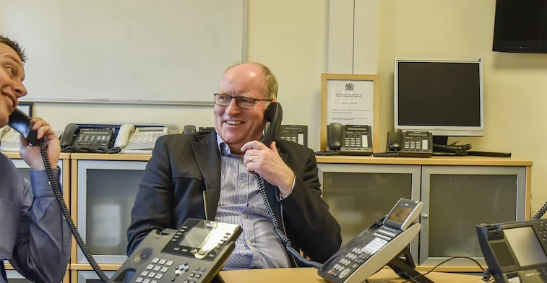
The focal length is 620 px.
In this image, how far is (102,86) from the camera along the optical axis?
11.9 feet

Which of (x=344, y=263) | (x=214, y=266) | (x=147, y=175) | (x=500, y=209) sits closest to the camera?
(x=214, y=266)

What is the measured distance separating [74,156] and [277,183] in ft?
5.09

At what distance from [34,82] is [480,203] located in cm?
258

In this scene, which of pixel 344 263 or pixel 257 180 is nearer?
pixel 344 263

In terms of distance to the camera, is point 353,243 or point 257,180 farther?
point 257,180

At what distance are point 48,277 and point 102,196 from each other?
4.96ft

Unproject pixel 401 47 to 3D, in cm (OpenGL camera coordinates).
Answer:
(76, 56, -375)

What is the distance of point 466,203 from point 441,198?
144 mm

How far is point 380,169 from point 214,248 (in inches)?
78.0

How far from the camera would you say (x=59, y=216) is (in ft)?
5.79

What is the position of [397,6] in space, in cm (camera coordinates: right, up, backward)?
(74, 80, -375)

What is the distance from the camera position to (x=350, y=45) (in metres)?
3.65

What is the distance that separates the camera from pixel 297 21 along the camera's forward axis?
3.73 m

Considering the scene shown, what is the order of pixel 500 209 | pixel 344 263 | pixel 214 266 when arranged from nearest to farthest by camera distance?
pixel 214 266, pixel 344 263, pixel 500 209

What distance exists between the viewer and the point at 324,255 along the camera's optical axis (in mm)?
2094

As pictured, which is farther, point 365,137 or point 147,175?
point 365,137

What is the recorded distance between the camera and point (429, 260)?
3.23 m

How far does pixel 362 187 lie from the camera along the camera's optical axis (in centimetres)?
325

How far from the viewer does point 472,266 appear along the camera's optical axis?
321 cm

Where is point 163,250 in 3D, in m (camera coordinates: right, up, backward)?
(-0.24, -0.24, -1.38)

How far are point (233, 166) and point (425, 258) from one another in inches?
58.3

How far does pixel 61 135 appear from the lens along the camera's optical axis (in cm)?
343
